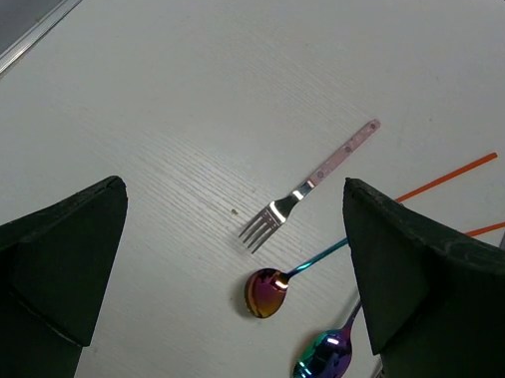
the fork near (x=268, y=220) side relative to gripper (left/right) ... right
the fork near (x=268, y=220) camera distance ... 38.8 cm
